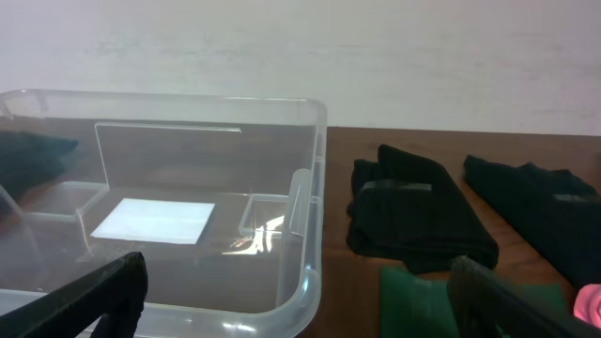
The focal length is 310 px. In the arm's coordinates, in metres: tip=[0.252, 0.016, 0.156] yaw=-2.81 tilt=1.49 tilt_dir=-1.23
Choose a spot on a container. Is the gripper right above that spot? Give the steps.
Container: at (182, 173)
Going straight down, the gripper lands: below the picture
Offset right in the picture ~ -0.158 m
Offset up in the picture ~ 0.273 m
Picture right, in the arm's axes = (cos(yaw), sin(yaw)) = (cos(-2.81), sin(-2.81)) = (-0.946, -0.326)
Picture up, in the arm's axes = (-sin(yaw), cos(yaw)) = (0.326, -0.946)
Move = offset right * picture right + offset up * picture up = -0.158 * (-0.946, -0.326) + 0.273 * (0.326, -0.946) = (0.238, -0.207) m
Target = tip + move = (0.252, 0.016) + (0.238, -0.207) = (0.490, -0.191) m
Length of the move = sqrt(0.238**2 + (-0.207)**2) = 0.315 m
Lined up (within 0.02 m)? 0.315 >= 0.02, so no
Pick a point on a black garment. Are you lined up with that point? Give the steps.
Black garment: at (416, 225)
Going straight down, the gripper lands: below the picture
Offset right in the picture ~ 0.114 m
Offset up in the picture ~ 0.177 m
Picture right, in the arm's axes = (cos(yaw), sin(yaw)) = (cos(-2.81), sin(-2.81)) = (-0.946, -0.326)
Picture up, in the arm's axes = (-sin(yaw), cos(yaw)) = (0.326, -0.946)
Move = offset right * picture right + offset up * picture up = 0.114 * (-0.946, -0.326) + 0.177 * (0.326, -0.946) = (-0.050, -0.205) m
Target = tip + move = (0.252, 0.016) + (-0.050, -0.205) = (0.202, -0.189) m
Length of the move = sqrt((-0.050)**2 + (-0.205)**2) = 0.211 m
Lined up (within 0.02 m)? 0.211 >= 0.02, so no
